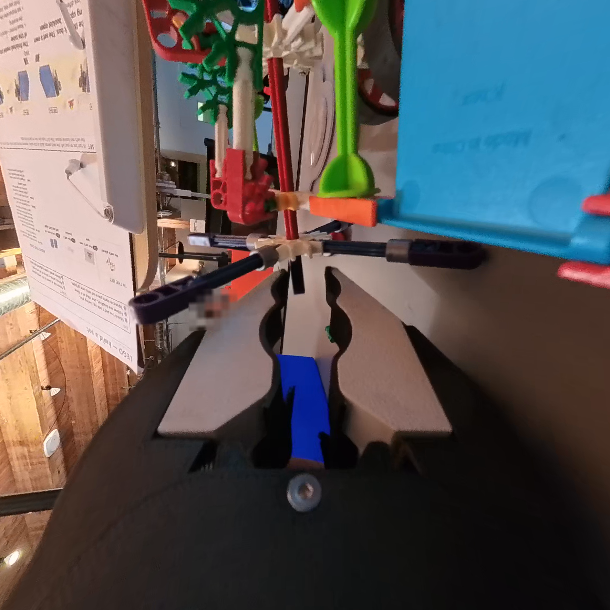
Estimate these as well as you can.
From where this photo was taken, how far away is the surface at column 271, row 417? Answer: ~7.4 cm.
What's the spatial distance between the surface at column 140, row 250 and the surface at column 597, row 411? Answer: ~28.1 cm.
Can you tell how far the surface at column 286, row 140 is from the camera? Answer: ~11.5 cm.
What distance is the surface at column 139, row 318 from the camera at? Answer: ~7.8 cm.
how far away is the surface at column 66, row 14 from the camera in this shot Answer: ~19.6 cm.
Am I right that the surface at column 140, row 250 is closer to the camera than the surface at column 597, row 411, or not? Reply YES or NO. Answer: NO.
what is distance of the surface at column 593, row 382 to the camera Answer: ~6.7 cm.
